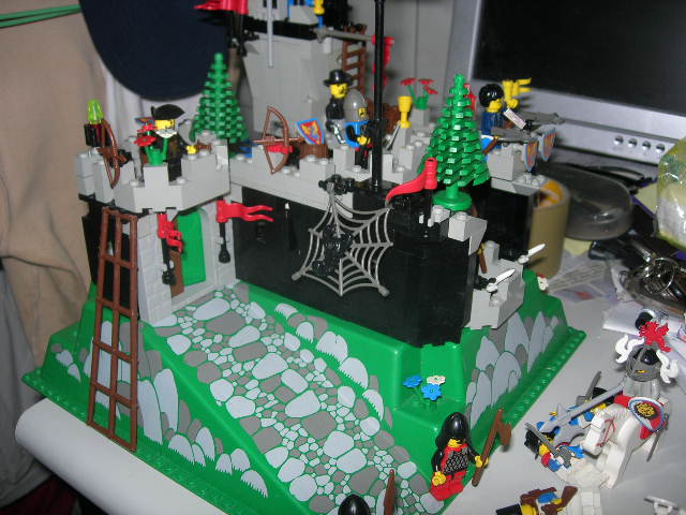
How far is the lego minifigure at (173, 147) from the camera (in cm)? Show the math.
Edges: (160, 105), (180, 175)
Physical span ≈ 4.1 cm
Apparent span = sqrt((180 - 160)^2 + (175 - 105)^2) = 73 px
Focal length ≈ 750 px
Distance from the camera = focal length * physical span / apparent span = 750 * 4.1 / 73 = 42.1 cm
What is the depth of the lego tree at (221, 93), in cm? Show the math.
Edges: (223, 54), (212, 134)
Physical span ≈ 4.7 cm
Apparent span = sqrt((223 - 212)^2 + (134 - 54)^2) = 81 px
Distance from the camera = focal length * physical span / apparent span = 750 * 4.7 / 81 = 43.5 cm
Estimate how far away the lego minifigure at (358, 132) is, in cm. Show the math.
Edges: (357, 89), (360, 168)
Physical span ≈ 4.3 cm
Apparent span = sqrt((360 - 357)^2 + (168 - 89)^2) = 79 px
Distance from the camera = focal length * physical span / apparent span = 750 * 4.3 / 79 = 40.8 cm
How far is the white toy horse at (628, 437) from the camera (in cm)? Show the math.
Edges: (594, 461), (665, 402)
Physical span ≈ 4.6 cm
Apparent span = sqrt((665 - 594)^2 + (461 - 402)^2) = 92 px
Distance from the camera = focal length * physical span / apparent span = 750 * 4.6 / 92 = 37.5 cm
